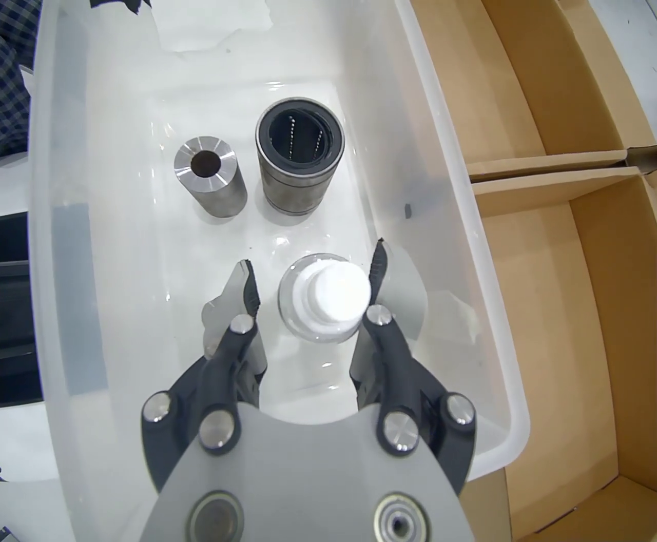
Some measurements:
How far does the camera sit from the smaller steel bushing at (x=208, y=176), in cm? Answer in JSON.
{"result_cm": 16.0}
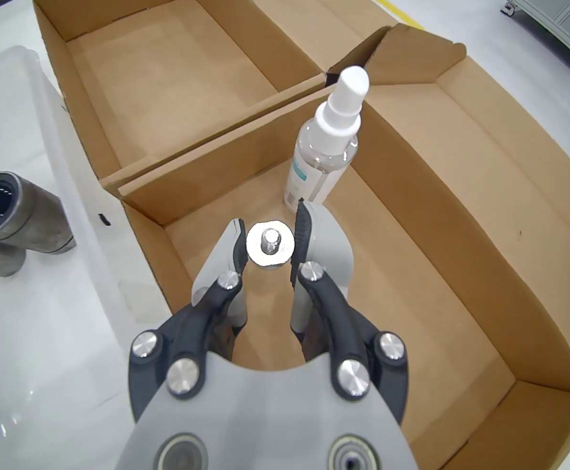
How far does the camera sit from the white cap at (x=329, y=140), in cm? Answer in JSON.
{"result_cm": 12.6}
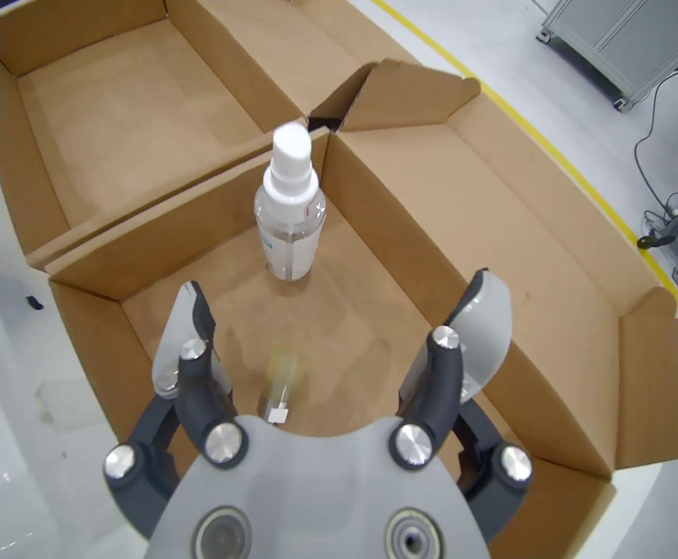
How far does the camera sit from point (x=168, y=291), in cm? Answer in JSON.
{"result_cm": 20.8}
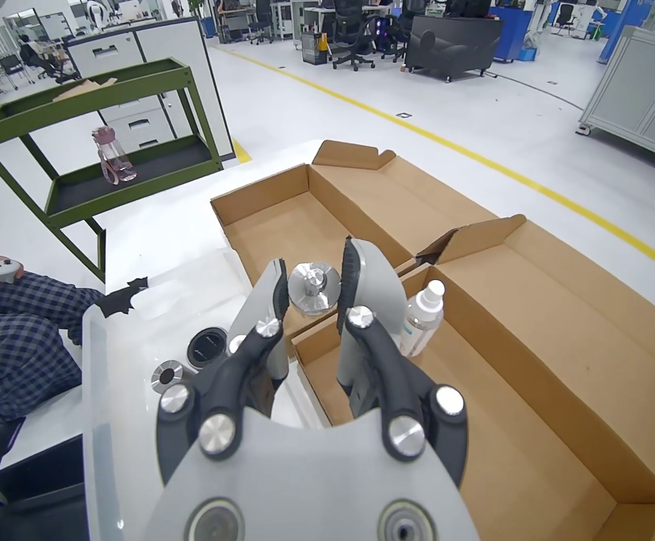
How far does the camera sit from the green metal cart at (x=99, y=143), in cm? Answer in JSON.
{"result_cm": 90.9}
